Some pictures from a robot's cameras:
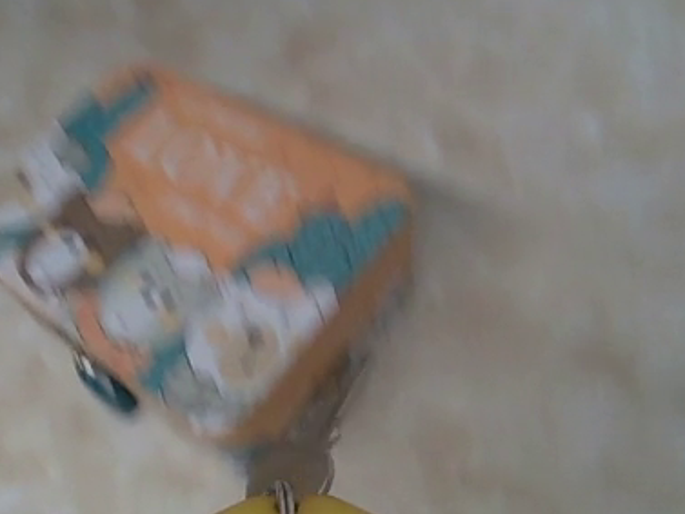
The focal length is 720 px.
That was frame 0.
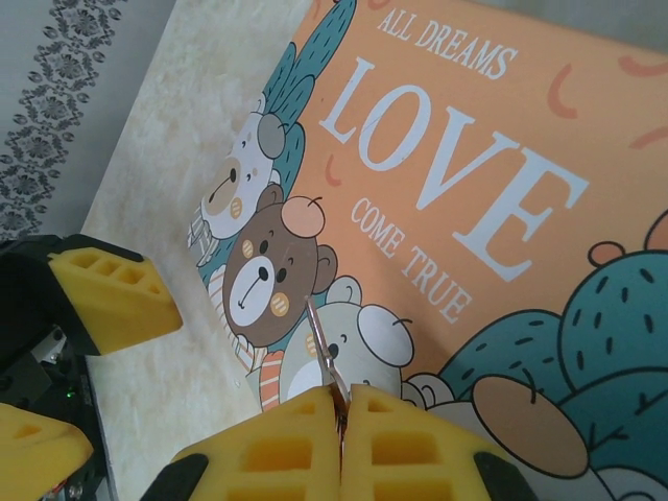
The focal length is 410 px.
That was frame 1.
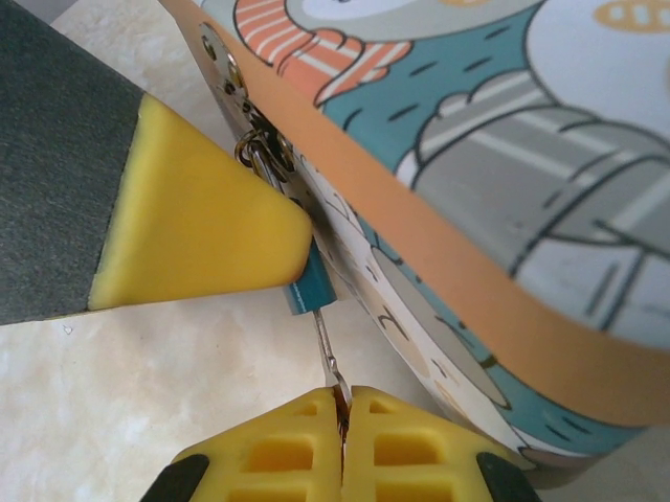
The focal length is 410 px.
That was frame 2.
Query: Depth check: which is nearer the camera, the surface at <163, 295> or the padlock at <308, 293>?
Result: The surface at <163, 295>
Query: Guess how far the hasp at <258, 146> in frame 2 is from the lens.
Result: 9.7 cm
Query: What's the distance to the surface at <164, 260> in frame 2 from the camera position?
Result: 6.7 cm
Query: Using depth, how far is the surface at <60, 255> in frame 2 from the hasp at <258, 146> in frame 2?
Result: 5.0 cm
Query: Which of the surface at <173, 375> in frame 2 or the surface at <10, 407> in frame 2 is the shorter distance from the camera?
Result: The surface at <173, 375> in frame 2
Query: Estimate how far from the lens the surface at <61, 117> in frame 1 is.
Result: 55.8 cm
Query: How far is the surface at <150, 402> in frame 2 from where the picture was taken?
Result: 15.0 cm
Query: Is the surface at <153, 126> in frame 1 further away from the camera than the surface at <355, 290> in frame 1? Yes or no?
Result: Yes
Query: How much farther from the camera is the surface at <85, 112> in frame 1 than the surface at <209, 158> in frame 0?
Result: 25.8 cm
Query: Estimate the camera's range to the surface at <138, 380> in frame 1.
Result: 35.4 cm
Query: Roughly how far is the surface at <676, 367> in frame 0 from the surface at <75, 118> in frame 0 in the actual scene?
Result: 29.4 cm
